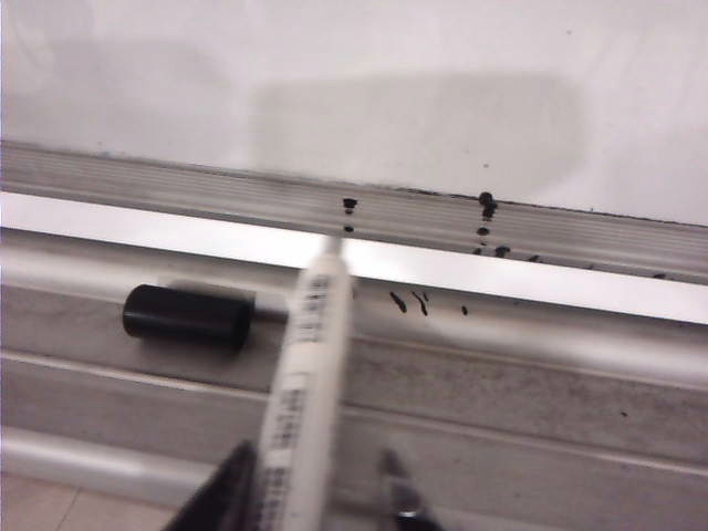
After turning this image 90 degrees to the right, is the whiteboard tray at column 531, row 365 in the top or bottom half? Format: JSON
Answer: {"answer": "bottom"}
Should a person facing the camera turn left to look at the whiteboard tray at column 531, row 365? Format: JSON
Answer: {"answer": "yes"}
If someone looks at this photo as it is, which side, right or left, should they search for the black cap at column 186, row 318? Format: JSON
Answer: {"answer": "left"}
